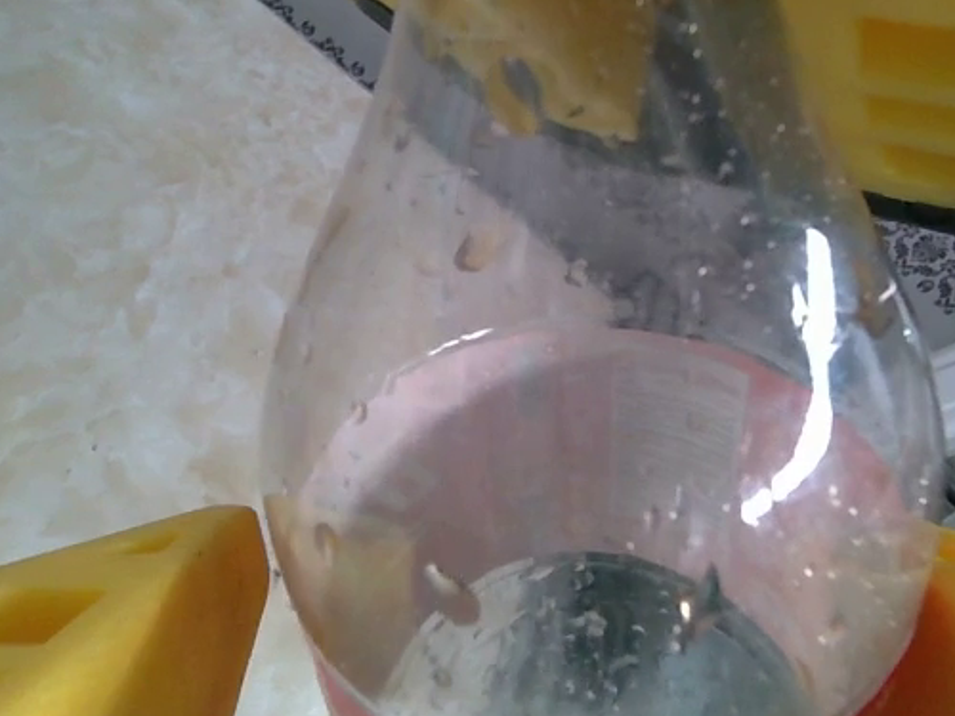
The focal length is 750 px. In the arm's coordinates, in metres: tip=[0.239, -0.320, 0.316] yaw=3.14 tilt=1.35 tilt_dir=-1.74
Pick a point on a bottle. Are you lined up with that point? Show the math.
Bottle: at (594, 440)
Spot straight below the gripper: (551, 547)
Offset right in the picture ~ -0.017 m, ignoring height (the point only appears right of the landing spot because of the viewpoint)
Offset up in the picture ~ -0.008 m, ignoring height (the point only appears above the landing spot because of the viewpoint)
Picture right, in the arm's axes = (cos(yaw), sin(yaw)) = (cos(3.14), sin(3.14)) = (-1.000, 0.002)
Picture up, in the arm's axes = (-sin(yaw), cos(yaw)) = (-0.002, -1.000)
Move = offset right * picture right + offset up * picture up = -0.017 * (-1.000, 0.002) + (-0.008) * (-0.002, -1.000) = (0.017, 0.008) m
Target = tip + move = (0.239, -0.320) + (0.017, 0.008) = (0.256, -0.312) m
Distance to move = sqrt(0.017**2 + 0.008**2) = 0.019 m
Lined up (within 0.02 m)? 0.019 < 0.02, so yes
